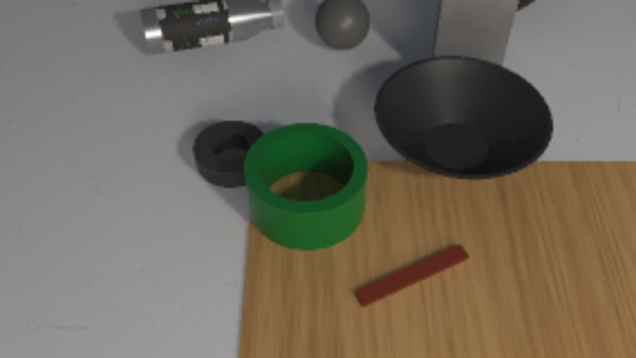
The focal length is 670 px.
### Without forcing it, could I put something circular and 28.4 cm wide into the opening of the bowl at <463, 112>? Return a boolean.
false

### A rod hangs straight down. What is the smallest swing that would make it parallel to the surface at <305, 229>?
~0°

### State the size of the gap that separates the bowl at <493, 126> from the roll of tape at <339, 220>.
~2.5 cm

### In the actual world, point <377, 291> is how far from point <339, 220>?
~6.4 cm

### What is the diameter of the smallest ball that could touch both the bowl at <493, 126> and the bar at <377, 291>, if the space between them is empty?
~5.3 cm

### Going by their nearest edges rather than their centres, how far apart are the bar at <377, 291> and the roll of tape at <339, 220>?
~5.0 cm

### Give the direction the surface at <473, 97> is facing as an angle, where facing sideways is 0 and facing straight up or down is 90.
~50°

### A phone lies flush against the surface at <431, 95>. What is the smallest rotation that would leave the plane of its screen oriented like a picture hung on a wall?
~49°

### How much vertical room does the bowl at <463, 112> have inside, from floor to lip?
~4.0 cm

